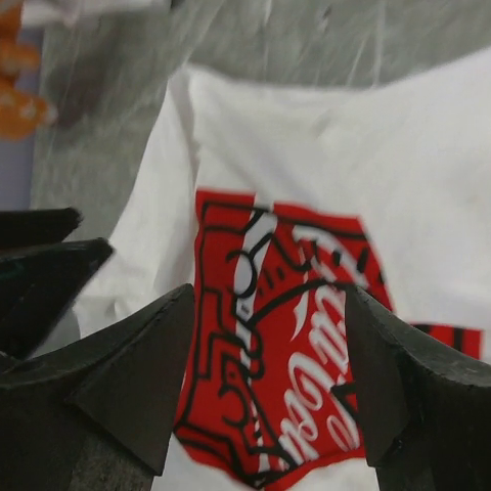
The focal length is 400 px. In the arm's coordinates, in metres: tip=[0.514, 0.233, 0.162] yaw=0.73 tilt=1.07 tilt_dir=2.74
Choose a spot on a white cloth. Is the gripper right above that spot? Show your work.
White cloth: pixel (465, 163)
Where the gripper would land: (410, 279)
Offset right in the picture ~ 0.036 m
Offset up in the picture ~ 0.070 m
Picture right, in the arm's axes = (cos(yaw), sin(yaw)) = (cos(0.73), sin(0.73)) = (0.745, 0.667)
Picture up, in the arm's axes = (-sin(yaw), cos(yaw)) = (-0.667, 0.745)
Move = offset right * picture right + offset up * picture up = 0.036 * (0.745, 0.667) + 0.070 * (-0.667, 0.745) = (-0.020, 0.076) m
Target = tip + move = (0.514, 0.233) + (-0.020, 0.076) = (0.494, 0.309) m
Length of the move = sqrt((-0.020)**2 + 0.076**2) = 0.079 m
Lined up (within 0.02 m)? 0.079 >= 0.02, so no
